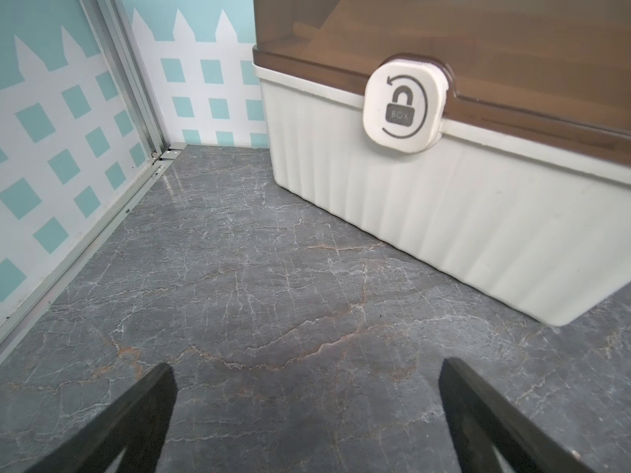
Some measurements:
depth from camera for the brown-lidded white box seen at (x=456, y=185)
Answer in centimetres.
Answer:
18.5 centimetres
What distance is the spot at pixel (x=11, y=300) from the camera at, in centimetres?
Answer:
26.2 centimetres
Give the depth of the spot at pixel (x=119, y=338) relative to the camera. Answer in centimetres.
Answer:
20.1 centimetres
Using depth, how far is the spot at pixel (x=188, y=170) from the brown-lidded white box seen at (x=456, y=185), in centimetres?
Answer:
33.1 centimetres
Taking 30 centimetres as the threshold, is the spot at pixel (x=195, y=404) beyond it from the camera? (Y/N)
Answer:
N
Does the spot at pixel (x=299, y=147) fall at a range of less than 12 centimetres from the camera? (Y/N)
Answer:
N
